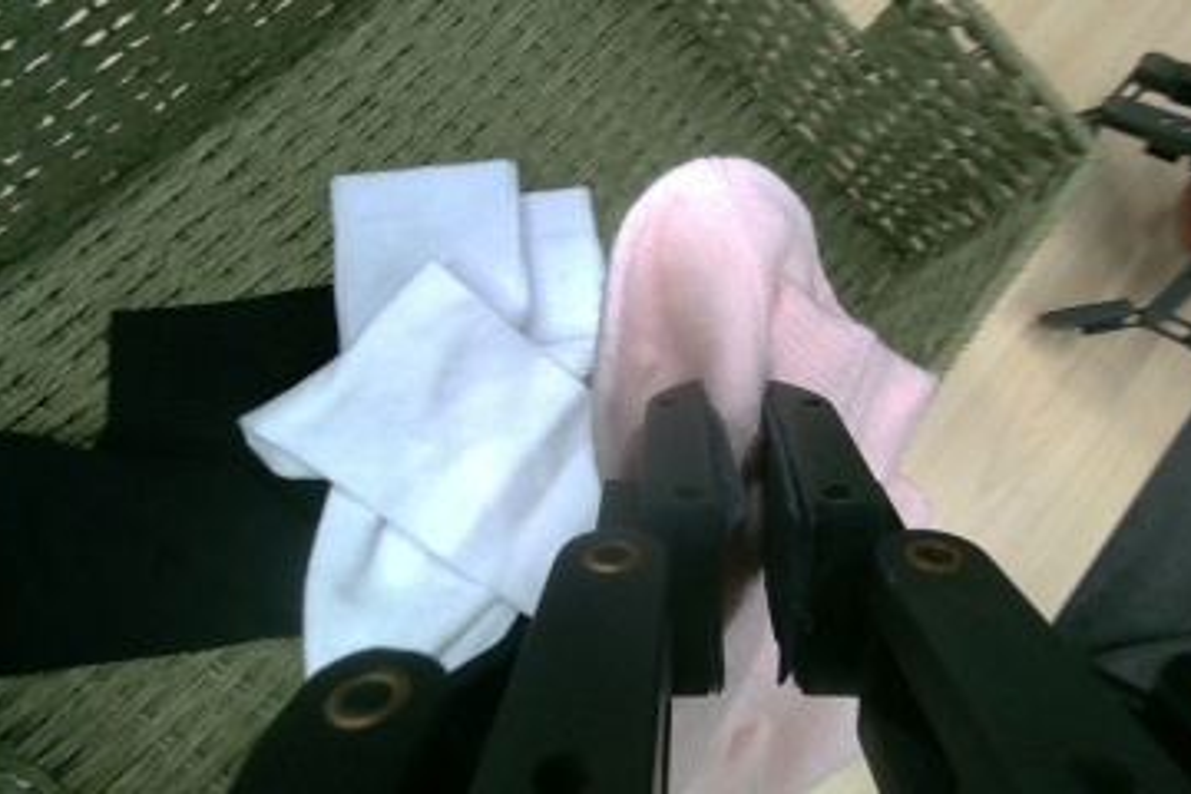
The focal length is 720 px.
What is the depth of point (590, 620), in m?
0.062
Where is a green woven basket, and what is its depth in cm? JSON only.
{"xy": [170, 117], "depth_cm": 26.1}
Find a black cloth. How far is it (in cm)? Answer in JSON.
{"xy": [140, 537], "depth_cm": 23.5}
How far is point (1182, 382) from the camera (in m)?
0.386
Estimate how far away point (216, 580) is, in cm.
24.3
